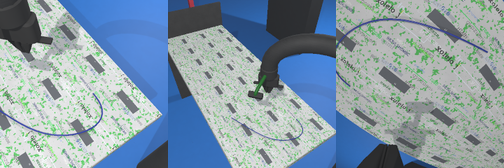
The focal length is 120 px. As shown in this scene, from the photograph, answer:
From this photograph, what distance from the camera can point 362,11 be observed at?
205 millimetres

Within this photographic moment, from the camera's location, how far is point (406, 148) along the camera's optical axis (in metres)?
0.378

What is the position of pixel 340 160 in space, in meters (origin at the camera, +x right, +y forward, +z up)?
(-1.725, 1.859, -1.568)

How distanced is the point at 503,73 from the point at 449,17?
181mm

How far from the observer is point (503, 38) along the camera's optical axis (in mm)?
213

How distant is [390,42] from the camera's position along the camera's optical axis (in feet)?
0.768

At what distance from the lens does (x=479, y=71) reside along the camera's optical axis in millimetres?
250

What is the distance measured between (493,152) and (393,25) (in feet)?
1.845

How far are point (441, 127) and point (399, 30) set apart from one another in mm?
268

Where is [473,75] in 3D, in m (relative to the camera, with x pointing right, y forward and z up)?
(0.118, 0.255, 0.021)

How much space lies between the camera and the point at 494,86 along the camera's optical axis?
26.4cm

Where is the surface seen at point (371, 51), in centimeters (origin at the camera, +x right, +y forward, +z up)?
(-10.4, 24.2, 7.0)

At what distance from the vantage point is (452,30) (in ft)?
0.715

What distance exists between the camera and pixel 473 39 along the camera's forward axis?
0.222 metres

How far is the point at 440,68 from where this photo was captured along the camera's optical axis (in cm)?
25.4
